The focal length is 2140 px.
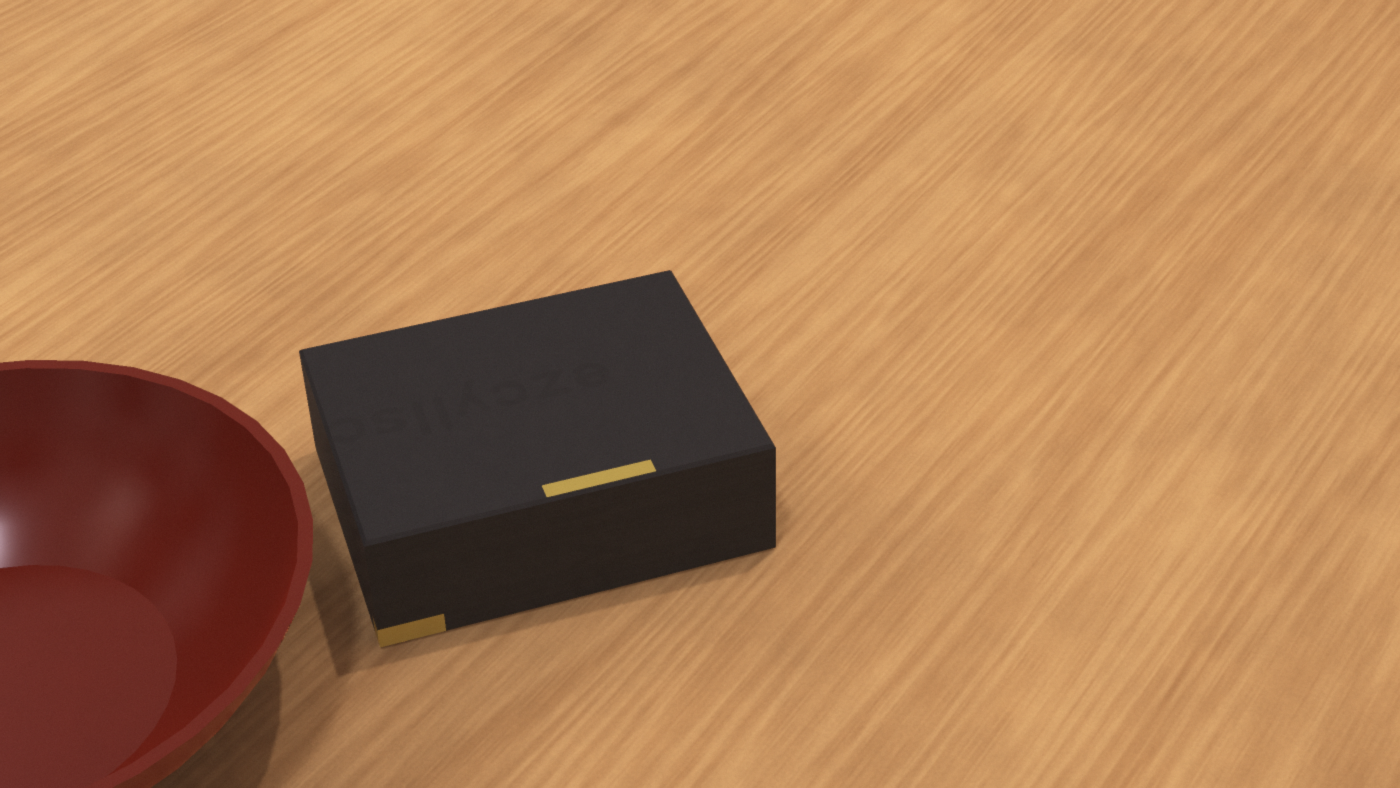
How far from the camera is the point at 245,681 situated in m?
0.392

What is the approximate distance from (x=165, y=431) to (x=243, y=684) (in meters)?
0.091

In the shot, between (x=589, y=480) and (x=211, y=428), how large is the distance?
8.4 cm

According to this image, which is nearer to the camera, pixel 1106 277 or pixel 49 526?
pixel 49 526

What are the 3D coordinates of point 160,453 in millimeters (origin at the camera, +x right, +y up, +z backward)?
(-117, -13, -465)

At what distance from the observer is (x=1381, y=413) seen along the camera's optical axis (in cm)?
50.3

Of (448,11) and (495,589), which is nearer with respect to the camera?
(495,589)

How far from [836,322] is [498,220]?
10.1 cm

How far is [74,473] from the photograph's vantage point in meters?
0.470

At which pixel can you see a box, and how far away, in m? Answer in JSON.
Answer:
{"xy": [536, 454], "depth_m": 0.450}

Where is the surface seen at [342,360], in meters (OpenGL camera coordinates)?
(-0.080, 0.007, -0.477)

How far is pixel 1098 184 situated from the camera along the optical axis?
583mm

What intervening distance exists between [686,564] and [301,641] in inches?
3.29

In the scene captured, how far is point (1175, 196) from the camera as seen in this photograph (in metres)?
0.577

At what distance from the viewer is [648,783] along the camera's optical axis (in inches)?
16.46

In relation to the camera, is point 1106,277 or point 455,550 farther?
point 1106,277

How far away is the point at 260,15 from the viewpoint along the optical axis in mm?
668

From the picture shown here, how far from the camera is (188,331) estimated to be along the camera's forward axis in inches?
21.18
